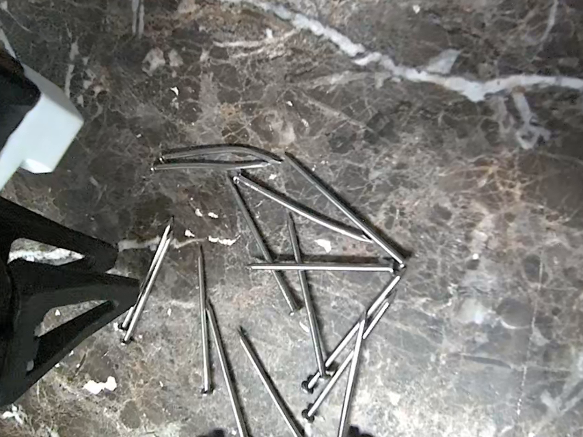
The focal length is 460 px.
Quick check: how far is pixel column 545, row 429 from pixel column 245, row 151, in mm? Return JSON. Answer: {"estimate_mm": 168}
Depth reading at pixel column 115, row 61, in mm? Return JSON. Answer: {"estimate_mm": 265}
From this vantage point, how far off is pixel column 353, row 280, in mm? Return JSON. Answer: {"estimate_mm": 215}
How far does pixel column 353, row 280 sit from pixel column 242, row 189, in mm? Return JSON. Answer: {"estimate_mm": 70}
Estimate the distance between the camera and pixel column 242, row 189. (in mm) Return JSON. Answer: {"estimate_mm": 236}
Please estimate how far pixel column 227, row 23 lies from pixel column 216, row 205. (in mm) Return JSON. Answer: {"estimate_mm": 88}
I want to know how far pixel column 245, row 151 is from the camera. (in mm) Return JSON. Answer: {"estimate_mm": 231}
